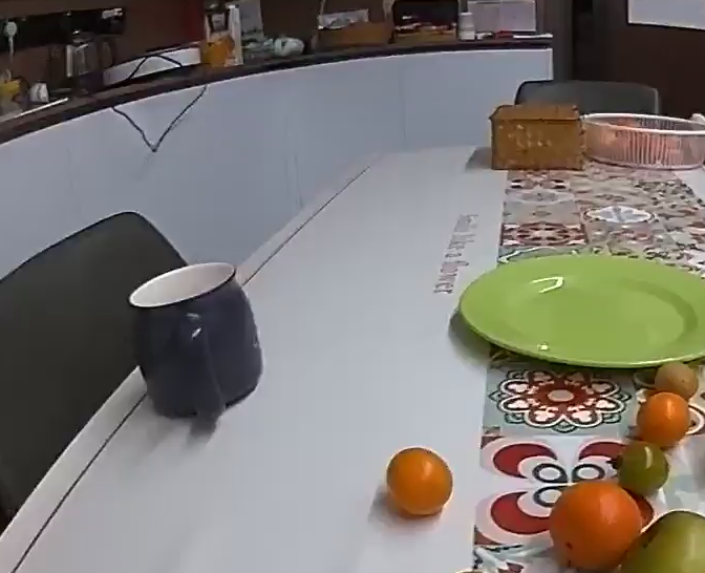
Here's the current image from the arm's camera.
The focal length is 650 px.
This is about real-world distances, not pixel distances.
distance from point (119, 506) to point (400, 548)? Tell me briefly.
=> ~18.0 cm
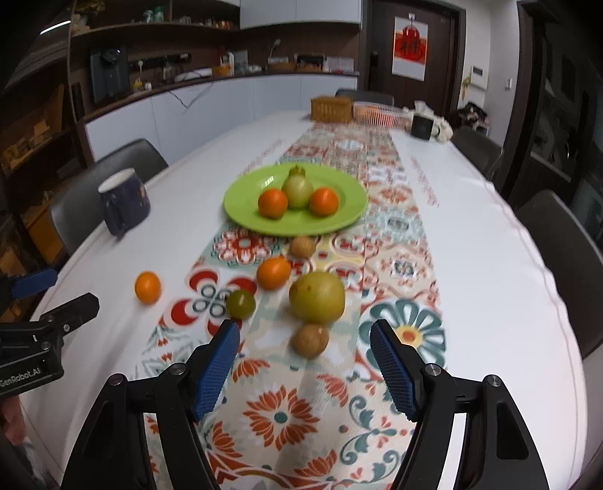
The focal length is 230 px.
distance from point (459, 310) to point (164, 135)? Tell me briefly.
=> ~133.1 cm
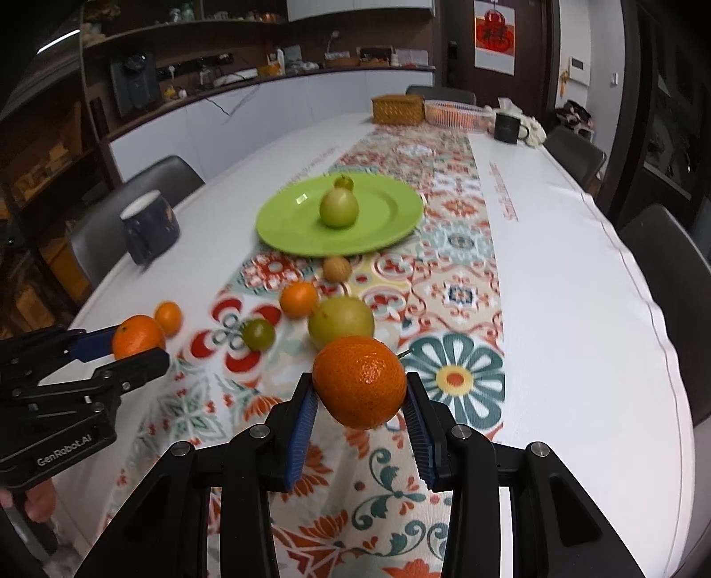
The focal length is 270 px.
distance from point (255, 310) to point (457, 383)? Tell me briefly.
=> ~19.3 cm
